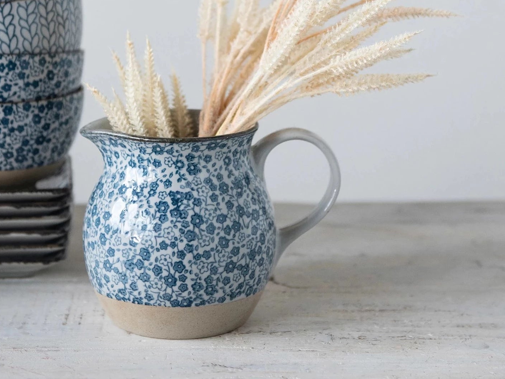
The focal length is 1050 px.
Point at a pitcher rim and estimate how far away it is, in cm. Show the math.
Pixel: (109, 131)
Edge pixels: (79, 129), (253, 132)
Size in the image = √((253 - 79)² + (132 - 129)²) = 174 px
Actual size ≈ 12.3 cm
Depth = focal length × actual size / size in the image = 1050 × 12.3 / 174 = 74.2 cm
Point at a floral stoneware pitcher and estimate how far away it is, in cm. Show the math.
Pixel: (187, 228)
Edge pixels: (95, 290), (319, 139)
Size in the image = √((319 - 95)² + (290 - 139)²) = 270 px
Actual size ≈ 18.6 cm
Depth = focal length × actual size / size in the image = 1050 × 18.6 / 270 = 72.3 cm
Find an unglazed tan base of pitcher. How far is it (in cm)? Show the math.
Pixel: (179, 318)
Edge pixels: (109, 318), (248, 318)
Size in the image = 248 - 109 = 139 px
Actual size ≈ 9.6 cm
Depth = focal length × actual size / size in the image = 1050 × 9.6 / 139 = 72.5 cm
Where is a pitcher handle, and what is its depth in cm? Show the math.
Pixel: (326, 198)
Edge pixels: (291, 128), (307, 231)
Size in the image = √((307 - 291)² + (231 - 128)²) = 104 px
Actual size ≈ 7.7 cm
Depth = focal length × actual size / size in the image = 1050 × 7.7 / 104 = 77.7 cm
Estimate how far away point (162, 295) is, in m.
0.714
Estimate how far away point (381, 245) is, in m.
0.932
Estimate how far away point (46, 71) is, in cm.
83.9
